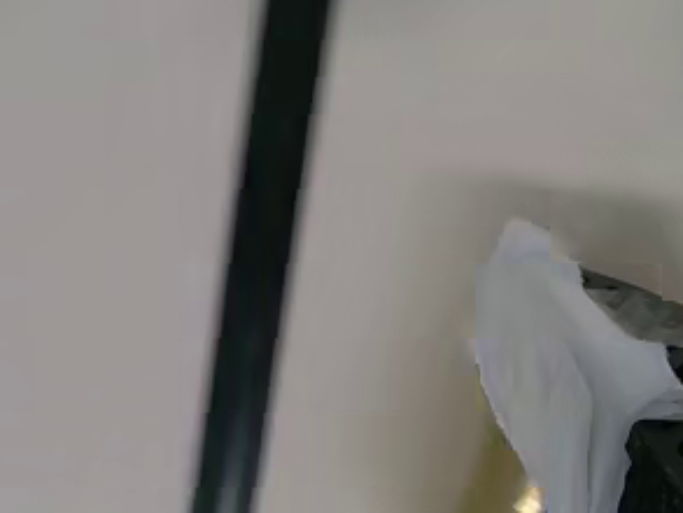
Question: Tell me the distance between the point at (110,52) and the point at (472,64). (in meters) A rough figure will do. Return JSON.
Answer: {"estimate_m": 0.09}

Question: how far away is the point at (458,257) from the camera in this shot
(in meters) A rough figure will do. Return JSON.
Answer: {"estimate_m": 0.24}

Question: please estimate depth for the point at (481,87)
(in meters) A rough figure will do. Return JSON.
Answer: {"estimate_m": 0.23}

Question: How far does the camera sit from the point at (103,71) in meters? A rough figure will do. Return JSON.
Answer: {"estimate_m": 0.22}

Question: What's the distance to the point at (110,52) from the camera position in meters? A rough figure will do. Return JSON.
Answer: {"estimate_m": 0.22}

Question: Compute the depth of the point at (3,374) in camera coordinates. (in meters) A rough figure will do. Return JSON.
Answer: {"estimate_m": 0.24}

